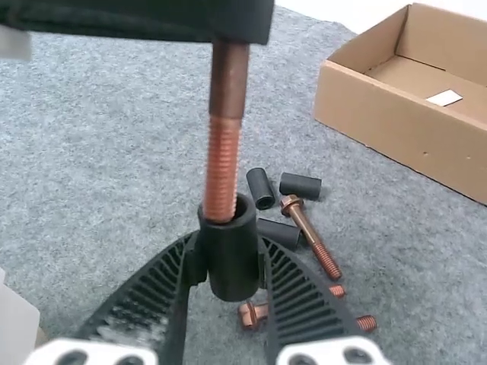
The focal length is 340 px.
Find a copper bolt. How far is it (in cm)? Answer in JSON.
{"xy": [291, 204], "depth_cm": 27.7}
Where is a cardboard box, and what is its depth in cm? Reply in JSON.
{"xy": [427, 51], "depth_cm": 42.1}
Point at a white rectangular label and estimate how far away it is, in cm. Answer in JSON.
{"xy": [449, 96], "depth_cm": 38.8}
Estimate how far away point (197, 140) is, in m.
0.35
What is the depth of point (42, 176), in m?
0.32
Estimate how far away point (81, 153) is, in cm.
33.9
